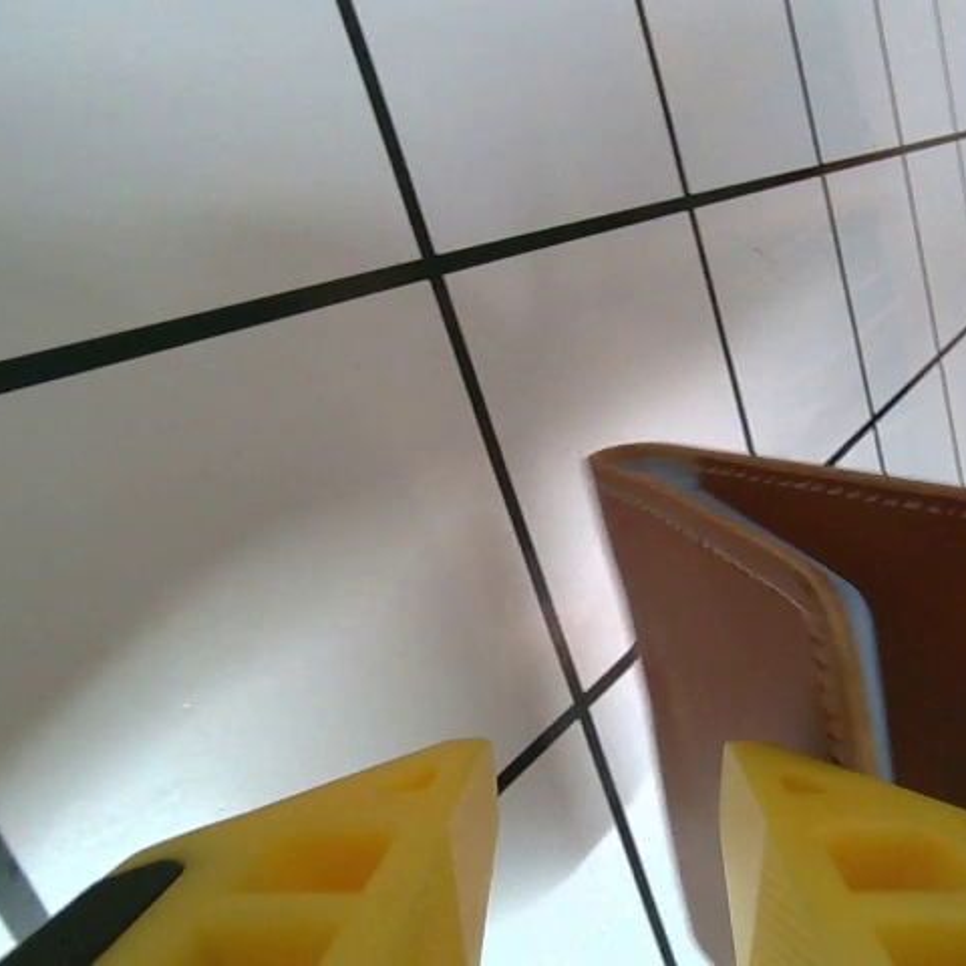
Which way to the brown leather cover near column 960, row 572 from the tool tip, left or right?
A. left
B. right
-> B
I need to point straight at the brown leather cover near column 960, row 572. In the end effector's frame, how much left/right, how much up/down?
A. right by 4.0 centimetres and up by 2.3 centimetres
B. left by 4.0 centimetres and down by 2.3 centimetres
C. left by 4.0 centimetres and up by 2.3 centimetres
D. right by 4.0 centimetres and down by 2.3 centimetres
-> A
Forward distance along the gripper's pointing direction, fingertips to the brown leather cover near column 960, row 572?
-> 0.8 centimetres
